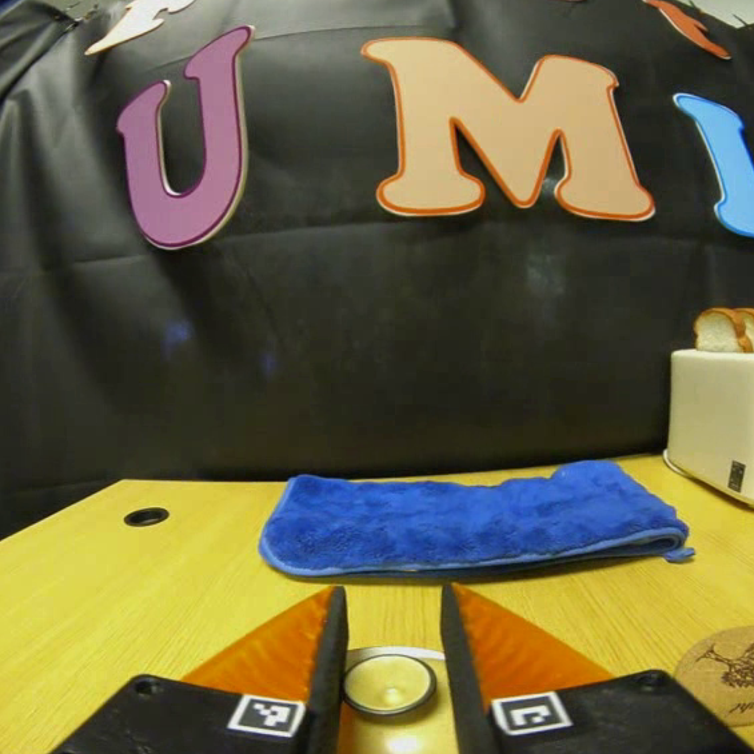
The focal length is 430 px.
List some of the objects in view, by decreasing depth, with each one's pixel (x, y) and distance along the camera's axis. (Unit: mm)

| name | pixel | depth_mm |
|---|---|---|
| purple letter U | [168, 219] | 416 |
| orange letter M | [441, 88] | 361 |
| blue towel | [591, 509] | 285 |

